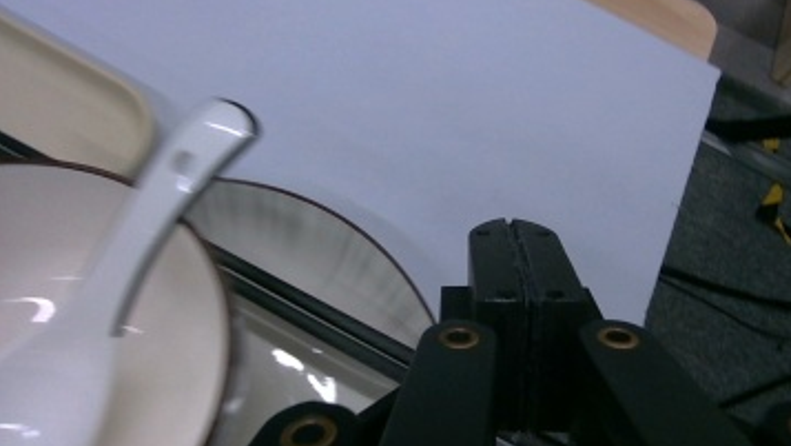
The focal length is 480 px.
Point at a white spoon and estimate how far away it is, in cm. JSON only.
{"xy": [54, 367], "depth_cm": 12.5}
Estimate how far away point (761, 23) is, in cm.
143.7
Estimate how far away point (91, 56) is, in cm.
22.3
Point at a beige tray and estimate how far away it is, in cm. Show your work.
Position in the image: (72, 109)
Edges: (36, 148), (85, 61)
Span in the image = √((85 - 36)² + (148 - 61)²) = 100 px
True span ≈ 4.3 cm
Depth = focal length × true span / span in the image = 480 × 4.3 / 100 = 20.6 cm
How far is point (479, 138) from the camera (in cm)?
24.4
